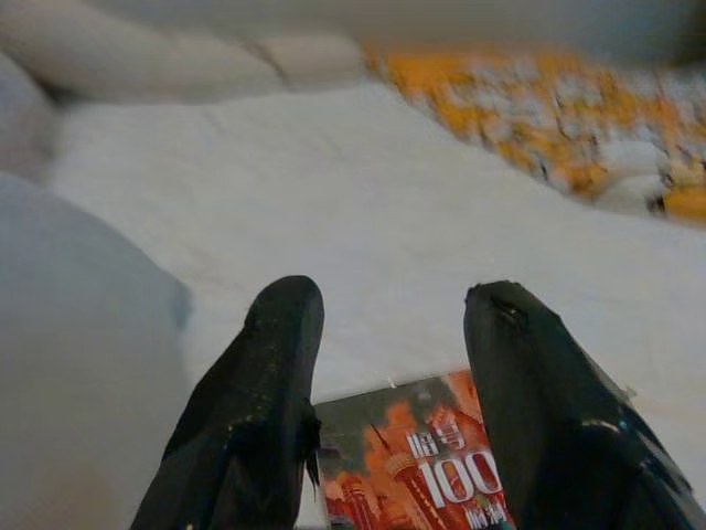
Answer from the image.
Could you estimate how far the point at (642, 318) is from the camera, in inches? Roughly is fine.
From where the picture was taken, the point at (642, 318) is about 15 inches away.
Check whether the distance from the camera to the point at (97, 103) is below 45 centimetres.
nope
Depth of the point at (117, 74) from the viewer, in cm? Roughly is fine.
The distance between the lens and the point at (117, 74) is 80 centimetres.
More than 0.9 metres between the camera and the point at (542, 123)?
nope
